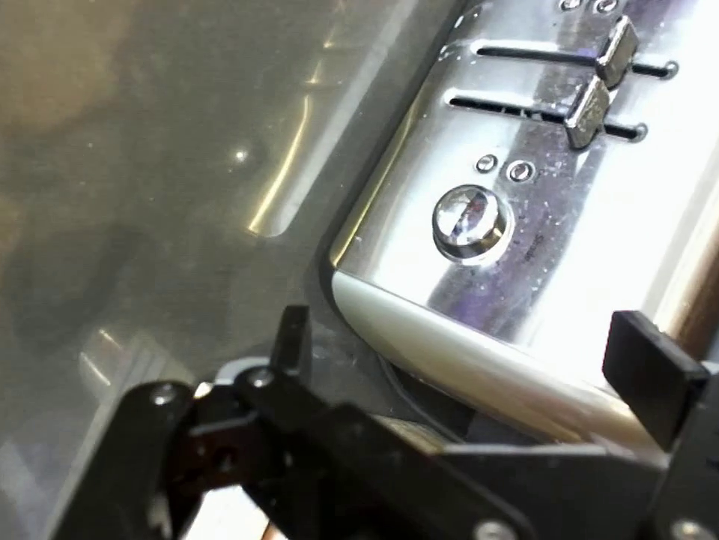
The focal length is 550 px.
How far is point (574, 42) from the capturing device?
293mm

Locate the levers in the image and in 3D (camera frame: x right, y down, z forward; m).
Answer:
(587, 112), at (0.106, -0.073, 0.255)

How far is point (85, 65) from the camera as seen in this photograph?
0.229m

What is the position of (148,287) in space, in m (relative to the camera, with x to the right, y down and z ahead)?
(-0.106, 0.009, 0.277)

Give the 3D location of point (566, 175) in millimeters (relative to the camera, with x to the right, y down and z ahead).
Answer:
(101, -46, 269)

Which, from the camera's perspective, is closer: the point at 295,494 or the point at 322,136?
the point at 295,494

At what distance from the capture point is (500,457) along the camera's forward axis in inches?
3.75

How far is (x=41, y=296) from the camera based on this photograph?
244mm

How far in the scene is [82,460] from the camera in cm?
28.1

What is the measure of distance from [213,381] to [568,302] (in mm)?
201

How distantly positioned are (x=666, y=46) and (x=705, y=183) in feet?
0.244

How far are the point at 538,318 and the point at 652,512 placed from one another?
0.188 meters

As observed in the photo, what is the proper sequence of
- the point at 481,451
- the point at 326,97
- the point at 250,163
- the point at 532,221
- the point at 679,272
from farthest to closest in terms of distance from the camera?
the point at 326,97 → the point at 250,163 → the point at 532,221 → the point at 679,272 → the point at 481,451

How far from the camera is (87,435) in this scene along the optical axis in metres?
0.279

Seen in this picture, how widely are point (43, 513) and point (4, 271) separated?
0.423 ft

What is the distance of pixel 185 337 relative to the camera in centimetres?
30.0

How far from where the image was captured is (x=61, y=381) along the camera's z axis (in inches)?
10.30

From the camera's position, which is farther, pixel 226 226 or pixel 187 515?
pixel 226 226
